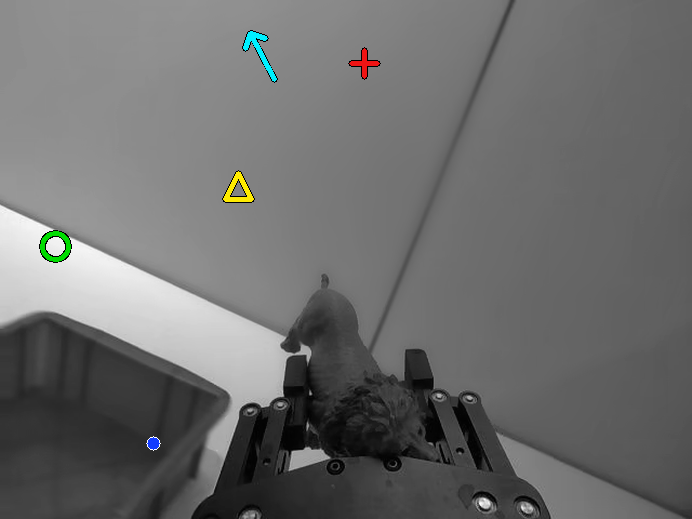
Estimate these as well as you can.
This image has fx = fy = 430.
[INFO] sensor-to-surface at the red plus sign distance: 46.4 cm.
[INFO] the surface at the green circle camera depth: 58.5 cm.
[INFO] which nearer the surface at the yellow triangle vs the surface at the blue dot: The surface at the blue dot.
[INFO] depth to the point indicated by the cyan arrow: 49.0 cm.
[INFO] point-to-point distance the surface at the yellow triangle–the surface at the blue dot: 31.7 cm.
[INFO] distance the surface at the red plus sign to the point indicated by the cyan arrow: 14.1 cm.
